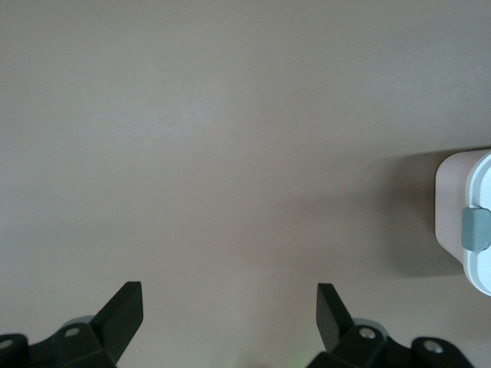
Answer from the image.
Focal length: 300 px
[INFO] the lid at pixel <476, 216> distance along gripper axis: 0.263 meters
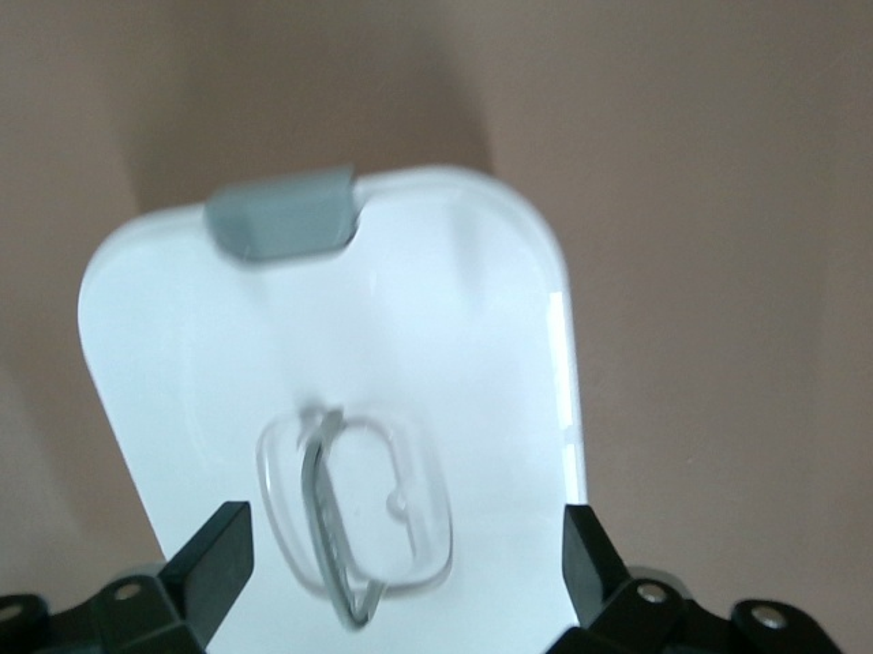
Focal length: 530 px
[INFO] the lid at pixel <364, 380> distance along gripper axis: 0.093 meters
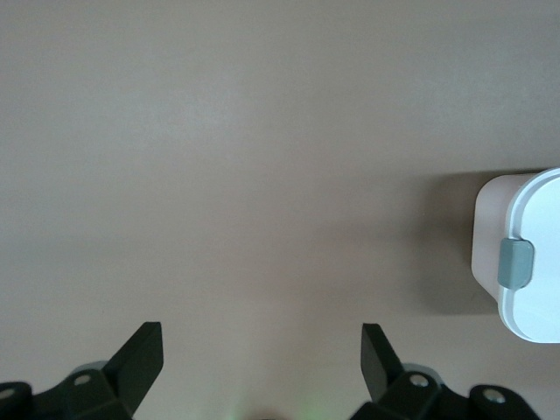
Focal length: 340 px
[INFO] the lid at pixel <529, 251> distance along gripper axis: 0.256 meters
